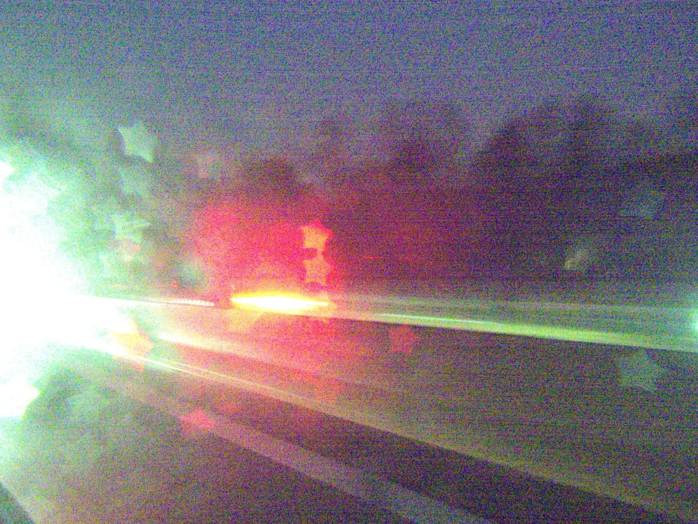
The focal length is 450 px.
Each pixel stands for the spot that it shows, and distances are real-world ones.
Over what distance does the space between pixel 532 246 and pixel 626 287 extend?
7.12 m

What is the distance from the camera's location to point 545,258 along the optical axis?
2939 cm

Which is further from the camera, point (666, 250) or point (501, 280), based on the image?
point (501, 280)

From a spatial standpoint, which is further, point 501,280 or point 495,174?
point 495,174

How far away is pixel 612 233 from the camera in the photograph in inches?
1093

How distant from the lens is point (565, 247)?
1127 inches

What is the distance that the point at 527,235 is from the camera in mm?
36057

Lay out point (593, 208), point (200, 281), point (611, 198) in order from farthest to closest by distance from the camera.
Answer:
point (200, 281), point (611, 198), point (593, 208)

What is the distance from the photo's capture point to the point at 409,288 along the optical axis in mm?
32523

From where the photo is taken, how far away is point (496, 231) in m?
33.6

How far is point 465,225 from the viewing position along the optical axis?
110 ft

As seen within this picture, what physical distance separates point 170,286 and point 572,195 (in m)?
46.1

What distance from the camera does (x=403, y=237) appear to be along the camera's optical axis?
1560 inches

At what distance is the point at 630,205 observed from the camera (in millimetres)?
30888

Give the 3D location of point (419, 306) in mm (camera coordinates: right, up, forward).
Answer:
(4988, -3040, 31424)

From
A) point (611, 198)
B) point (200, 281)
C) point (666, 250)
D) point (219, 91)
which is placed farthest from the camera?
point (200, 281)

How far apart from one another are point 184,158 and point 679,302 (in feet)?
87.2

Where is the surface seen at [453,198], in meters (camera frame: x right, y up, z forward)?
(10.70, 6.34, 45.81)

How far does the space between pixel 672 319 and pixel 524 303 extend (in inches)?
271

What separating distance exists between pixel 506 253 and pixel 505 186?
7.10 metres

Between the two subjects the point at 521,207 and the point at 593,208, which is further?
the point at 521,207

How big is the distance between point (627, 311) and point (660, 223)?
7.45m

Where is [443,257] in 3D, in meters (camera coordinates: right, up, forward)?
(7.28, 0.31, 34.48)
